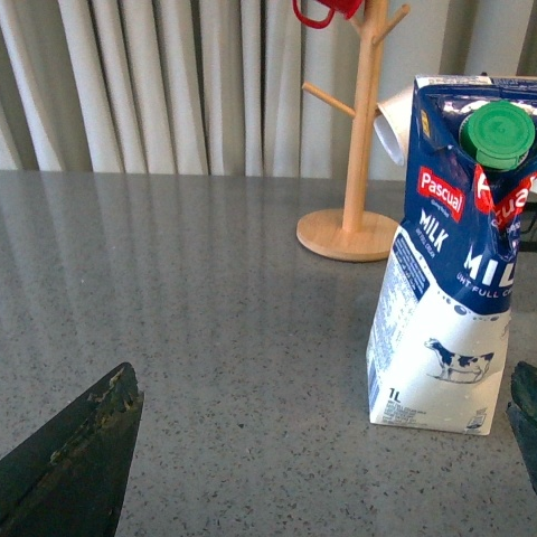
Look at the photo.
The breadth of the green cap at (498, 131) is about 1.2 inches.
